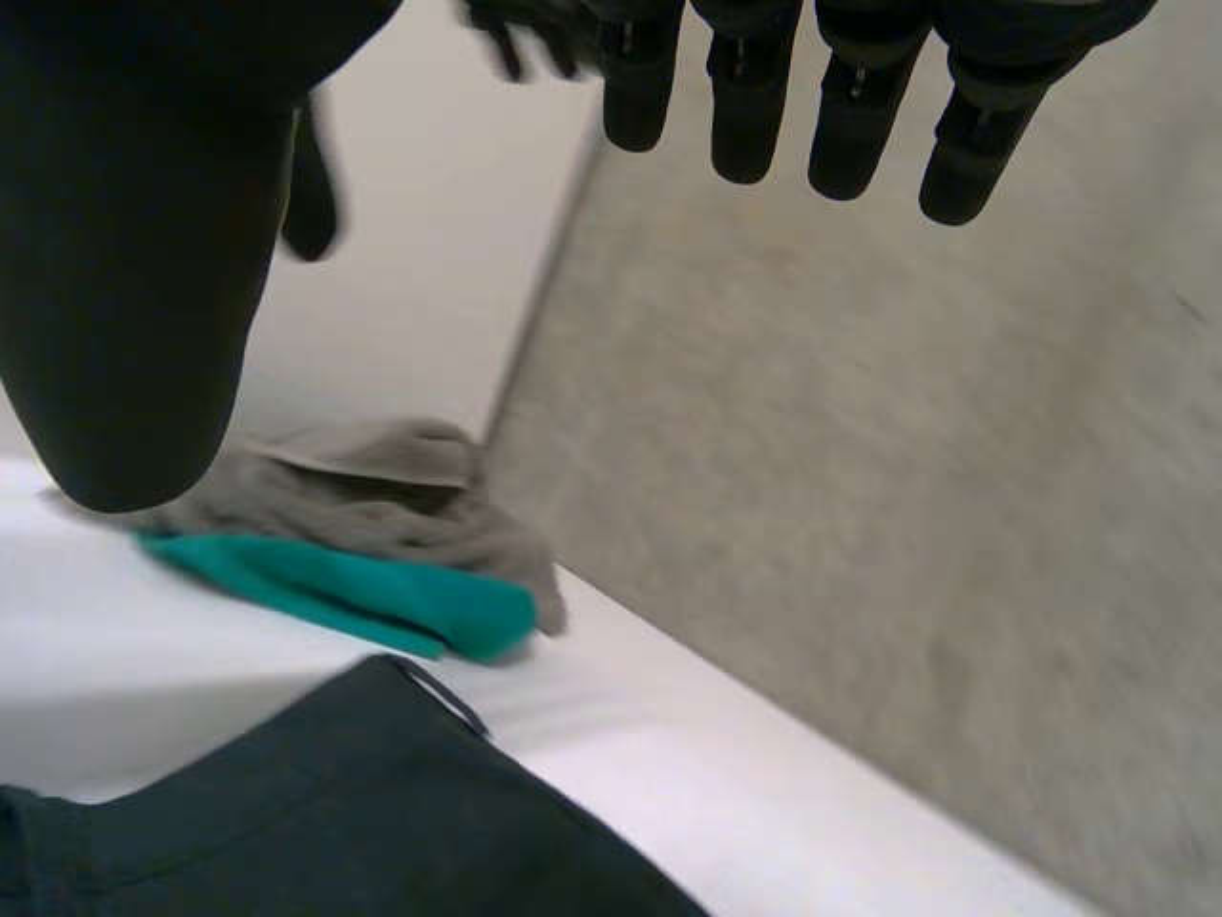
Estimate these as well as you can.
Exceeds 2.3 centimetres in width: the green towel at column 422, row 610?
yep
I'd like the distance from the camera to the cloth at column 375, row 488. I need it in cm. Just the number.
57.6
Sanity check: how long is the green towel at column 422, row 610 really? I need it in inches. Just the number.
10.0
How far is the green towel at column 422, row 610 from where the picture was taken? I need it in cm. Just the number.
52.8
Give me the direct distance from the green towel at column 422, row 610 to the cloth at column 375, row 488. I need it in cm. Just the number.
10.8
